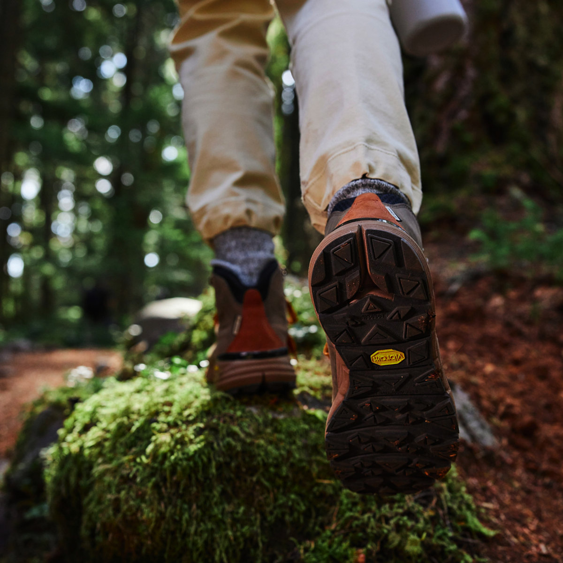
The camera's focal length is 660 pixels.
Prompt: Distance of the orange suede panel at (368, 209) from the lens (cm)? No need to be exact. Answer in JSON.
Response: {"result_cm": 64}

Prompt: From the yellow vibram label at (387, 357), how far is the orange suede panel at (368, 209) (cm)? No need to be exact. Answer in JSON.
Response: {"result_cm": 15}

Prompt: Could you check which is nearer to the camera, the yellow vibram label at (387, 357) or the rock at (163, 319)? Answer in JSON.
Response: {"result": "yellow vibram label"}

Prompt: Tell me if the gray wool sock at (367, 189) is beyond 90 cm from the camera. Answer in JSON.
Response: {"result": false}

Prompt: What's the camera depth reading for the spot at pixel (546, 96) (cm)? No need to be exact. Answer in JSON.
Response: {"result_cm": 193}

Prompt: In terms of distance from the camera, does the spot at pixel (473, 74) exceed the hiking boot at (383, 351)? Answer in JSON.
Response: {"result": true}

